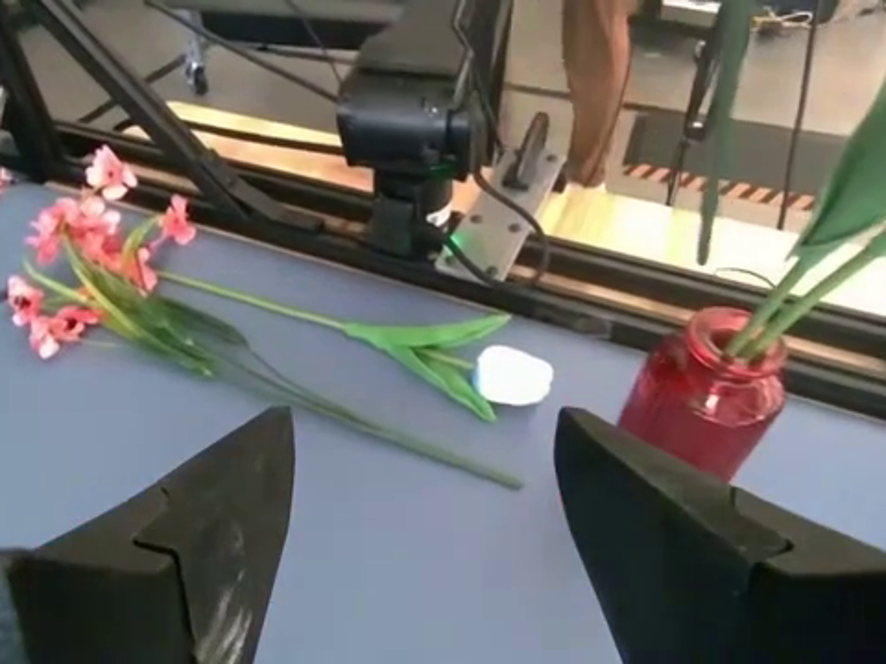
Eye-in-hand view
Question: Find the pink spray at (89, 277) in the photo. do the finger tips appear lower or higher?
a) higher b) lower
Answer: b)

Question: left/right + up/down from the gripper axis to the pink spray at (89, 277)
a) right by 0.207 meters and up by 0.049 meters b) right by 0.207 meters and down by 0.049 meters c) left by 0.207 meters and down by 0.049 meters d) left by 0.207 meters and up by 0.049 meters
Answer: c)

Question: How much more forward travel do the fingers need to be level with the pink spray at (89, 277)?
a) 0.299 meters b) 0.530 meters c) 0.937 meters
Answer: a)

